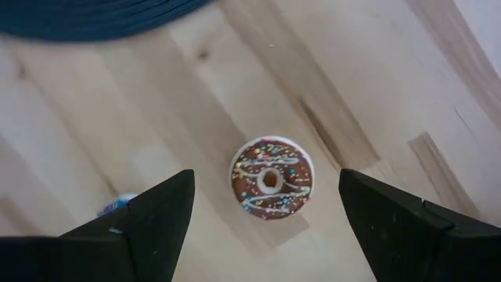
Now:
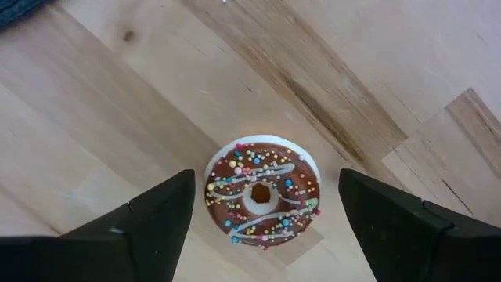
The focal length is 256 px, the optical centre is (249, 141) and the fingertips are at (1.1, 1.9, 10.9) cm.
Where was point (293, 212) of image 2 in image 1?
[291, 194]
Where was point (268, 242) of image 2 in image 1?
[270, 214]
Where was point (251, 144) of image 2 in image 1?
[272, 140]
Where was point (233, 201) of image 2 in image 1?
[251, 178]
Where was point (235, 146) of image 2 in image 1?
[261, 139]
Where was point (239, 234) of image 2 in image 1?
[250, 204]
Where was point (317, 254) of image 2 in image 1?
[303, 240]
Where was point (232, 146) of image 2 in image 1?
[259, 139]
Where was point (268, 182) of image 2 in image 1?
[278, 170]
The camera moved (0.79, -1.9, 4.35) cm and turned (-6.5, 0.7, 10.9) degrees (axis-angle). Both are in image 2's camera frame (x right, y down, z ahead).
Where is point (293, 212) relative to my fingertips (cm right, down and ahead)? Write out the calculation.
Same point in image 1: (291, 194)
Lens distortion: small
Without the rotation = (291, 194) rotated by (6.5, -0.7, -10.9) degrees = (294, 156)
Parallax in y = 156 - 212 = -56 px
Pixels from centre = 156 - 141 = 15 px
Depth = (focal length * move down - pixels from centre * move ahead) / parallax = (256 * (-1.9) - 15 * 4.35) / (-56) = (-486.4 - 65.25) / (-56) = -551.65 / (-56) = 9.9 cm
Right of the camera = (x - centre x) * depth / focal length = (293 - 249) * 9.9 / 256 = 1.7 cm
Down from the camera = (y - centre y) * depth / focal length = (212 - 141) * 9.9 / 256 = 2.7 cm
Offset = (right, down, depth) - fingertips = (1.7, 2.7, 9.9) - (1.1, 1.9, 10.9) = (0.6, 0.8, -1.0) cm
Would closing now pinch that exact spot? yes
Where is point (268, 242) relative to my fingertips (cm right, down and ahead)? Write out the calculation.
Same point in image 1: (270, 214)
Lens distortion: small
Without the rotation = (270, 214) rotated by (6.5, -0.7, -10.9) degrees = (277, 179)
Parallax in y = 179 - 242 = -63 px
Pixels from centre = 179 - 141 = 38 px
Depth = (focal length * move down - pixels from centre * move ahead) / parallax = (256 * (-1.9) - 38 * 4.35) / (-63) = (-486.4 - 165.3) / (-63) = -651.7 / (-63) = 10.3 cm
Right of the camera = (x - centre x) * depth / focal length = (268 - 249) * 10.3 / 256 = 0.8 cm
Down from the camera = (y - centre y) * depth / focal length = (242 - 141) * 10.3 / 256 = 4.1 cm
Offset = (right, down, depth) - fingertips = (0.8, 4.1, 10.3) - (1.1, 1.9, 10.9) = (-0.3, 2.2, -0.6) cm
Would closing now pinch that exact spot? no
